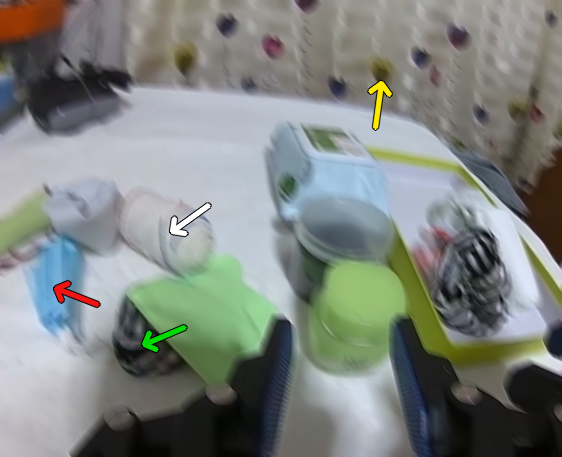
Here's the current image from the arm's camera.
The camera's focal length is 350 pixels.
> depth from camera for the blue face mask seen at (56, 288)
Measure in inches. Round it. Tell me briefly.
Roughly 7 inches from the viewpoint.
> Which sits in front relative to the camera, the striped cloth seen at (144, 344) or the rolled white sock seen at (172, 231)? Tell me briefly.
Closer: the striped cloth
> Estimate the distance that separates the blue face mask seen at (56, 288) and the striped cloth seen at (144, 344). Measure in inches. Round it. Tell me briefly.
Best guess: 3 inches.
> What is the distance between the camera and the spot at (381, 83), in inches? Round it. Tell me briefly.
32 inches or so.
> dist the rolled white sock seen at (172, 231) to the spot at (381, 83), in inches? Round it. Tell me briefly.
About 29 inches, straight-line.
